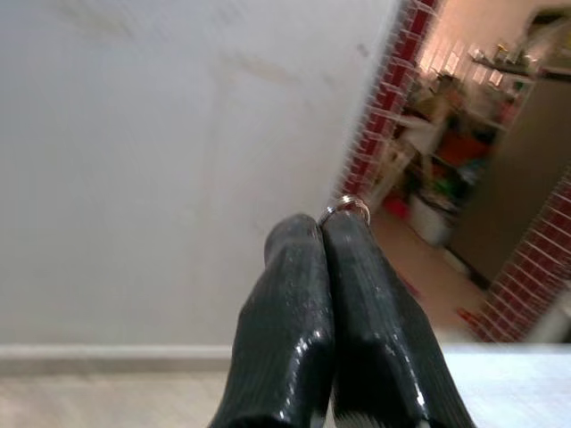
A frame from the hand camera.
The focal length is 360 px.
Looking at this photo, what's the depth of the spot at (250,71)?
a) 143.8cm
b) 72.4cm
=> b)
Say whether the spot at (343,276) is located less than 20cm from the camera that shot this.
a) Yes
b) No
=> a)
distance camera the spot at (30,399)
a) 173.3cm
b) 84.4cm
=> b)
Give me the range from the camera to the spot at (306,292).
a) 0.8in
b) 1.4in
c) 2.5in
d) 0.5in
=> c)
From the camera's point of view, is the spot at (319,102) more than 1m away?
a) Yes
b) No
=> b)
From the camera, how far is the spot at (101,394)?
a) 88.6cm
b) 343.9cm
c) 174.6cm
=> a)
